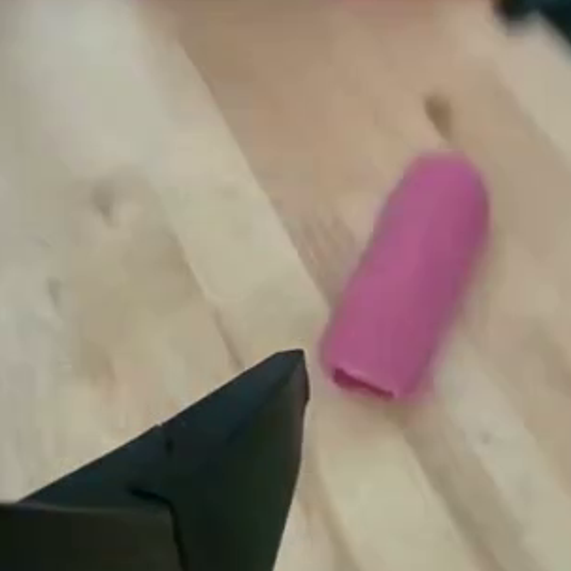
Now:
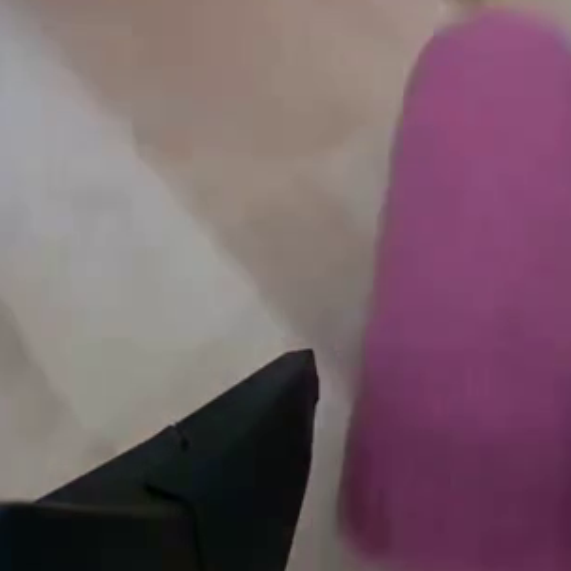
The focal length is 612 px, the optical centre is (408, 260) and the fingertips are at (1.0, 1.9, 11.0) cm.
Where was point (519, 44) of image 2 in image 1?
[447, 172]
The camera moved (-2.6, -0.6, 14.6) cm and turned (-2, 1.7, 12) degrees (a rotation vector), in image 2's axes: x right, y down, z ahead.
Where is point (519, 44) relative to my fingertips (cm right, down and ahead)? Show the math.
Same point in image 1: (447, 172)
Lens distortion: small
Without the rotation = (447, 172) rotated by (2, -1.7, -12) degrees = (408, 146)
Disparity in x = 408 - 519 = -111 px
Pixels from centre = 408 - 408 = 0 px
Depth = (focal length * move right - pixels from centre * move ahead) / disparity = (612 * (-2.6) - 0 * 14.6) / (-111) = (-1591.2 - 0) / (-111) = -1591.2 / (-111) = 14.3 cm
Right of the camera = (x - centre x) * depth / focal length = (519 - 408) * 14.3 / 612 = 2.6 cm
Down from the camera = (y - centre y) * depth / focal length = (44 - 260) * 14.3 / 612 = -5.0 cm
Offset = (right, down, depth) - fingertips = (2.6, -5.0, 14.3) - (1.0, 1.9, 11.0) = (1.6, -6.9, 3.3) cm
Between the fingers? no
